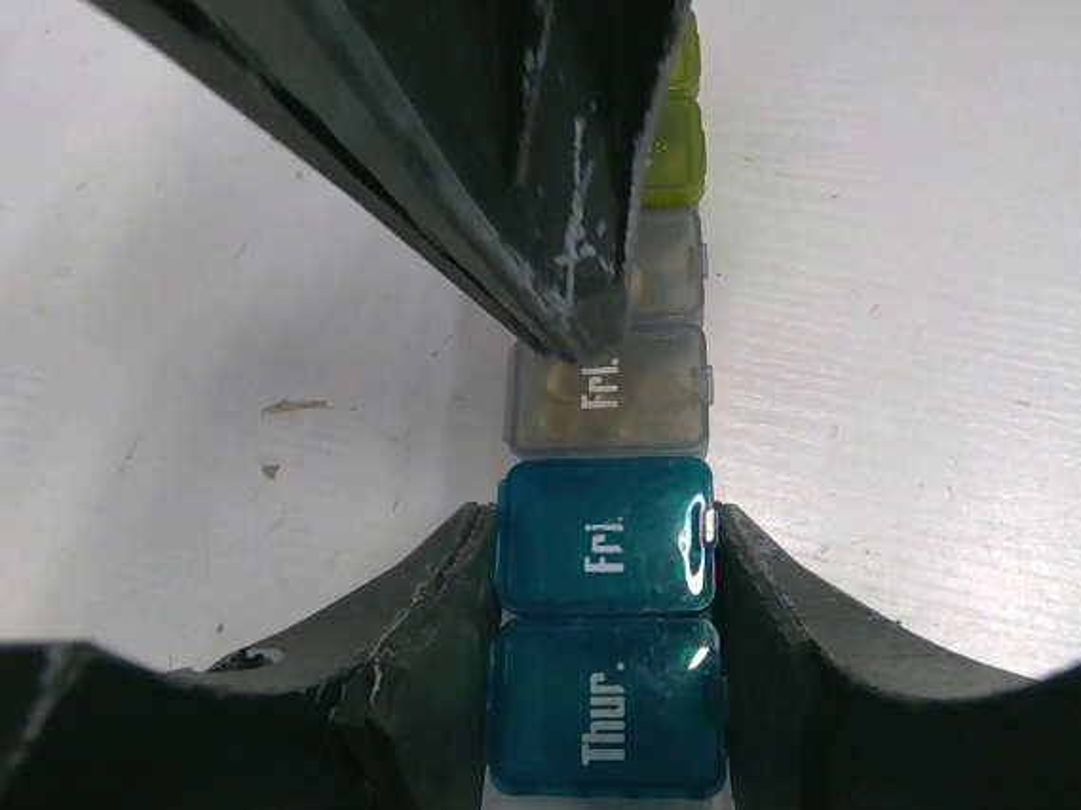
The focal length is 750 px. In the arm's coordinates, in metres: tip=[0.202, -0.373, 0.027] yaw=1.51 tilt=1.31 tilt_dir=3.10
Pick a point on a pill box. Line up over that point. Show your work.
Pill box: at (605, 706)
Spot straight below the gripper: (609, 523)
Gap right in the picture: about 0.001 m
Gap up in the picture: about -0.036 m
Picture right, in the arm's axes = (cos(yaw), sin(yaw)) = (cos(1.51), sin(1.51)) = (0.061, 0.998)
Picture up, in the arm's axes = (-sin(yaw), cos(yaw)) = (-0.998, 0.061)
Move = gap right * picture right + gap up * picture up = 0.001 * (0.061, 0.998) + (-0.036) * (-0.998, 0.061) = (0.036, -0.001) m
Goal = tip + move = (0.202, -0.373) + (0.036, -0.001) = (0.238, -0.374) m
Distance to move = sqrt(0.036^2 + (-0.001)^2) = 0.036 m
Lined up already (within 0.02 m)? 0.036 >= 0.02, so no
